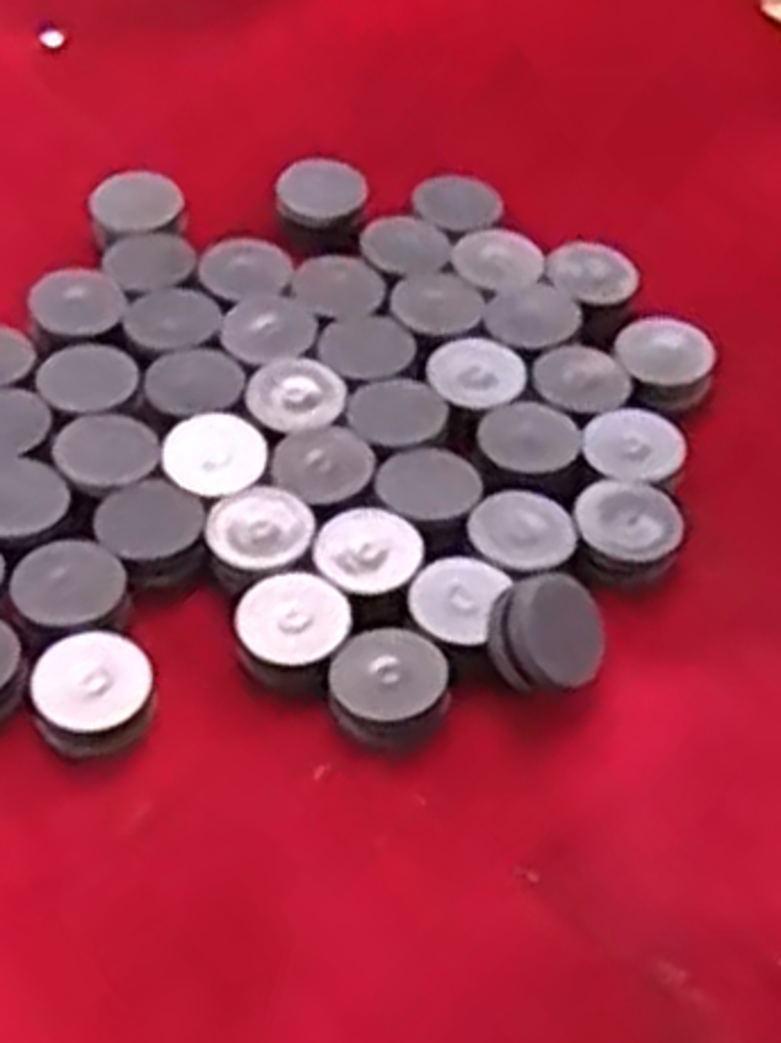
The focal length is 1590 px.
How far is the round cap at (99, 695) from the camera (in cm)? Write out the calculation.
Opposite edges: (27, 694), (156, 694)
Actual size ≈ 3.7 cm
Size in pixels = 156 - 27 = 129 px
Distance from the camera = focal length * actual size / size in pixels = 1590 * 3.7 / 129 = 45.6 cm
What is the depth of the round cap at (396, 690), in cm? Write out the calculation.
Opposite edges: (388, 627), (388, 752)
Actual size ≈ 3.6 cm
Size in pixels = 752 - 627 = 125 px
Distance from the camera = focal length * actual size / size in pixels = 1590 * 3.6 / 125 = 45.8 cm
